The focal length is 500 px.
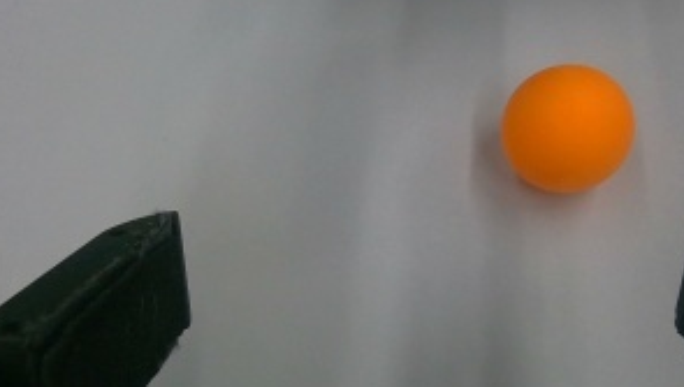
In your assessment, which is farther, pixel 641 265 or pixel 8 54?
pixel 8 54

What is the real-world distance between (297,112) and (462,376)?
115 millimetres

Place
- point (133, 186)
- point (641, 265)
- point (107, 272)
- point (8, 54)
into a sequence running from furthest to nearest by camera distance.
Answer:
point (8, 54), point (133, 186), point (641, 265), point (107, 272)

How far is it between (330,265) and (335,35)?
9.9cm

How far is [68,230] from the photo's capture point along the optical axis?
8.00 inches

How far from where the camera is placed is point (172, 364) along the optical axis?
17.2 centimetres

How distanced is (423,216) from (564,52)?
0.281 ft

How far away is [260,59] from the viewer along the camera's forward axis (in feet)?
0.710

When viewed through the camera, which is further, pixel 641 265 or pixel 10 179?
pixel 10 179

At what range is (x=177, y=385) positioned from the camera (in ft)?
0.555

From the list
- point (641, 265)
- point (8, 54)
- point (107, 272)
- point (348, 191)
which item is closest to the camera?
point (107, 272)

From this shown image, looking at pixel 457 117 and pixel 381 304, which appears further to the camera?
pixel 457 117

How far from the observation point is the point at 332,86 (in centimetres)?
20.3

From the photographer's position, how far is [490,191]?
0.171 meters

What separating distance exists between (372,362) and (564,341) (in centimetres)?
6.0

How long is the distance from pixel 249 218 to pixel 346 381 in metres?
0.068

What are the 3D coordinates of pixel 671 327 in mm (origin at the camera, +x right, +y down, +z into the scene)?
(99, 40, 142)

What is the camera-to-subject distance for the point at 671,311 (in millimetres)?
144

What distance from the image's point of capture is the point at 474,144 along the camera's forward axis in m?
0.179

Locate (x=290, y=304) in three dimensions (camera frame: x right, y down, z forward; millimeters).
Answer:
(-17, 38, 171)

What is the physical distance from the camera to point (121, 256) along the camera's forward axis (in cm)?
6.8

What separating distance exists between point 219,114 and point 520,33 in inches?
4.94

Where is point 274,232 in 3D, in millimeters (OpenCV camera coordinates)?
(-24, 14, 183)
